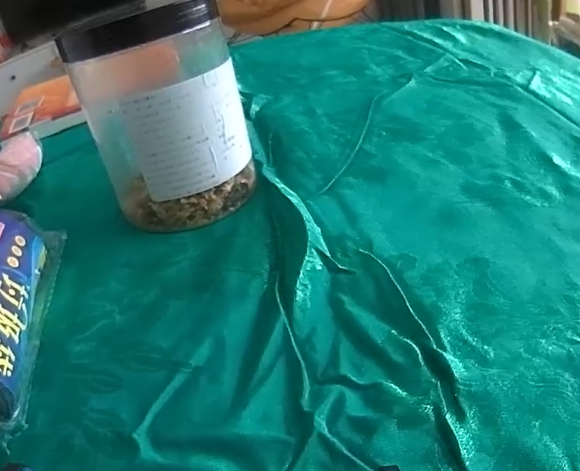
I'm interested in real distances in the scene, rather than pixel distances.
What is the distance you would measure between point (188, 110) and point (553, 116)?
28.7 centimetres

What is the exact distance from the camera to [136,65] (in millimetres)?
197

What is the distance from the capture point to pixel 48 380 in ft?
0.558

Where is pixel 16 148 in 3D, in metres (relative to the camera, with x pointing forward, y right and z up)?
(0.327, -0.212, 0.081)

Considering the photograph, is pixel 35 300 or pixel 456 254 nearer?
pixel 35 300

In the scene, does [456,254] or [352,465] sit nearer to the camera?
[352,465]

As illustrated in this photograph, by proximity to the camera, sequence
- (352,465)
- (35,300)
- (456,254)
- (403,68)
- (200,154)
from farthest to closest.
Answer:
(403,68) → (200,154) → (456,254) → (35,300) → (352,465)

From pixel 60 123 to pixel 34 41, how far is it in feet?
8.898

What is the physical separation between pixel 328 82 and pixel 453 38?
0.248m

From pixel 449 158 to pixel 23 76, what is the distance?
291.9 cm

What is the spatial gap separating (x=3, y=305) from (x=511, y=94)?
0.405 meters

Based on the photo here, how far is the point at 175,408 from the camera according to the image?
154 millimetres

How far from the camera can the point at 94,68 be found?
0.198 m

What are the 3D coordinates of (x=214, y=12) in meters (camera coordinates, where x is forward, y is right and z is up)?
(0.213, -0.031, 0.113)

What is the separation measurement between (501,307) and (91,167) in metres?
0.301

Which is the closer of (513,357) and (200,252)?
(513,357)

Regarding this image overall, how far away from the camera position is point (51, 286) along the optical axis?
0.685 ft

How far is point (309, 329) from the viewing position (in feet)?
0.588

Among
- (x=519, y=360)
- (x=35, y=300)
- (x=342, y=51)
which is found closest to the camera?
(x=519, y=360)

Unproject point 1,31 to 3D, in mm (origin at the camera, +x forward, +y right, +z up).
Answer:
(2379, -1698, 1425)

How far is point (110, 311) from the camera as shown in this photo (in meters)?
0.201

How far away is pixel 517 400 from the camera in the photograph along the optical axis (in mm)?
142

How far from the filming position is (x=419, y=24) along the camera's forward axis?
2.002 ft
